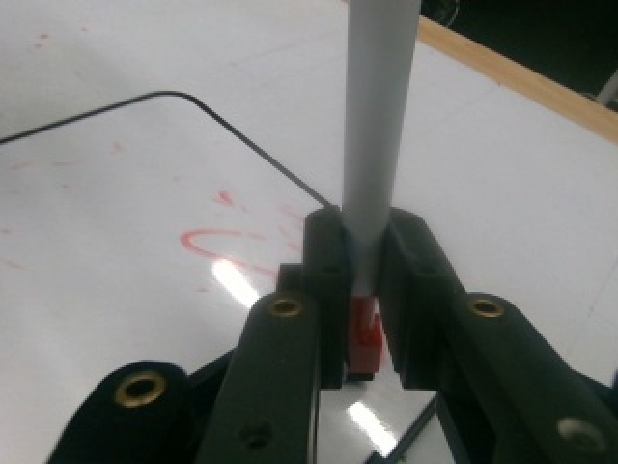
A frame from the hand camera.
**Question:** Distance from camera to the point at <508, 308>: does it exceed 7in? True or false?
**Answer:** false

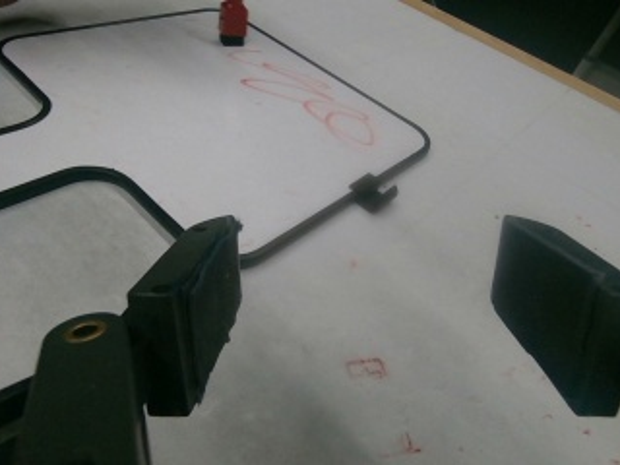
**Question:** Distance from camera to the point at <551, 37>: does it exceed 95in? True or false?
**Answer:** false

